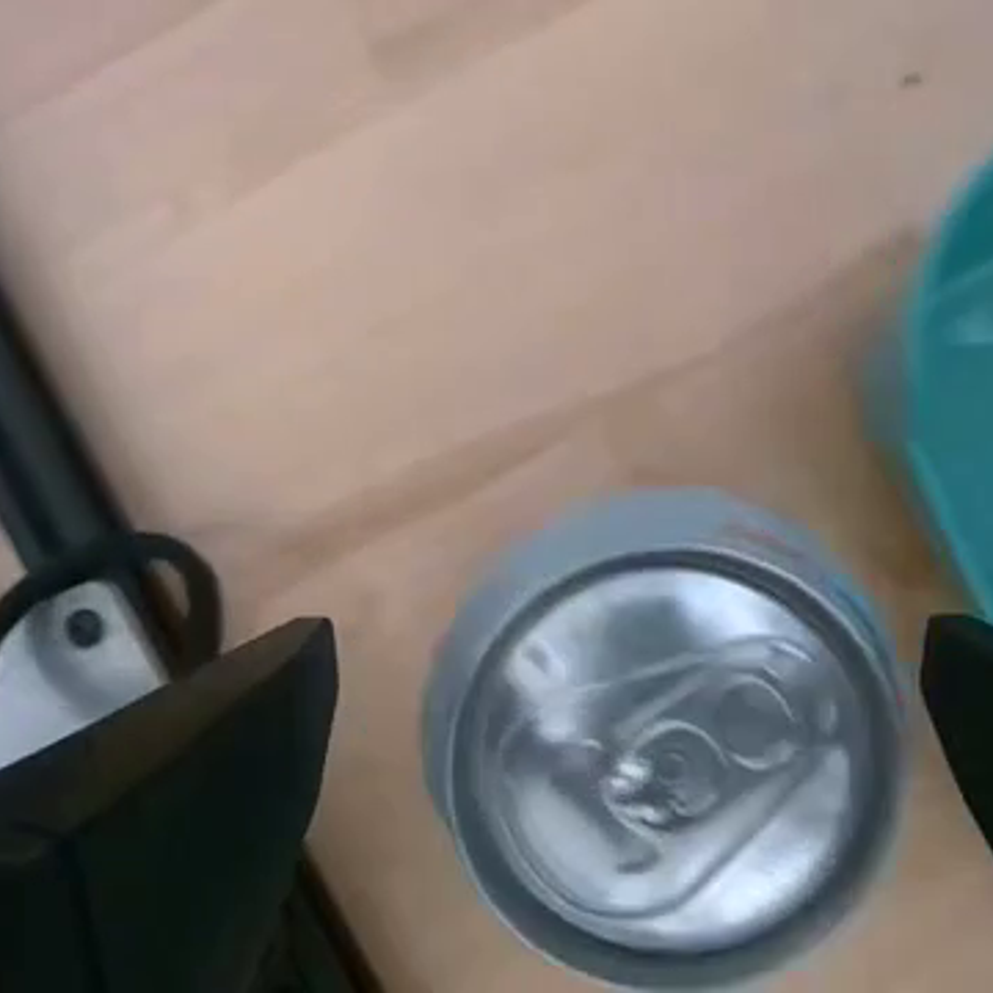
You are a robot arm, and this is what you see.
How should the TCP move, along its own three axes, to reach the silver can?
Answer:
0.1 inches to the right, then 0.2 inches down, then 0.3 inches back
